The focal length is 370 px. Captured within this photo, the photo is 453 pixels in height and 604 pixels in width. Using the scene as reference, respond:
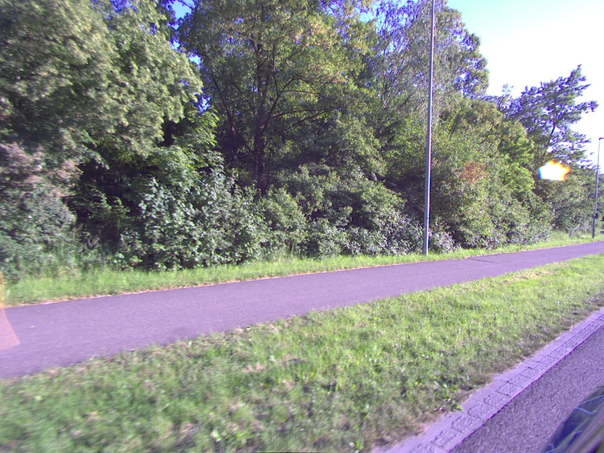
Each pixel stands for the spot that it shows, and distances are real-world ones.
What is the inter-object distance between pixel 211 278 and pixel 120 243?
94.0 inches

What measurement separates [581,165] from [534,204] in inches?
627

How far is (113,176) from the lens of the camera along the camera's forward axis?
2719cm

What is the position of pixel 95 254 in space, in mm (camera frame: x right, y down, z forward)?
(-4247, 560, 7538)

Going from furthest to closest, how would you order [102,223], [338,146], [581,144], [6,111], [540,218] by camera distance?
1. [581,144]
2. [540,218]
3. [338,146]
4. [102,223]
5. [6,111]

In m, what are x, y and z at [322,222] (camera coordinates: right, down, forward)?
(0.63, -0.12, 11.98)

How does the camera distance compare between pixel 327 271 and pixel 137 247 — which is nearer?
pixel 137 247

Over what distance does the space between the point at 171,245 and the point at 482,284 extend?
25.3ft

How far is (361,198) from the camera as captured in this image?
13.3 meters

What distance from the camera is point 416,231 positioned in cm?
1445

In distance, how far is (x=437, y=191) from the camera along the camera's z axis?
1881 centimetres

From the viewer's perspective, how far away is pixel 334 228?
12424 mm

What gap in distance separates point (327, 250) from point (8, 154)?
28.3 ft

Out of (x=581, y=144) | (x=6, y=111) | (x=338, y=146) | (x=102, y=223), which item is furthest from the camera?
(x=581, y=144)

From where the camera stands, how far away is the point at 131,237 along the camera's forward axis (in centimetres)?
812

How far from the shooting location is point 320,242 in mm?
11583

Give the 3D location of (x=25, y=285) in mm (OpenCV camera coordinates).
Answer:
(-4755, 983, 6254)

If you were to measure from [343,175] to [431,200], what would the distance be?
4389 mm

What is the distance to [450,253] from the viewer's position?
1535cm

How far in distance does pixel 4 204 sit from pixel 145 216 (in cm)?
266

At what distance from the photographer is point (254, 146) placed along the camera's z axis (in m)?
19.3

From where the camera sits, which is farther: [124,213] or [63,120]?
[124,213]
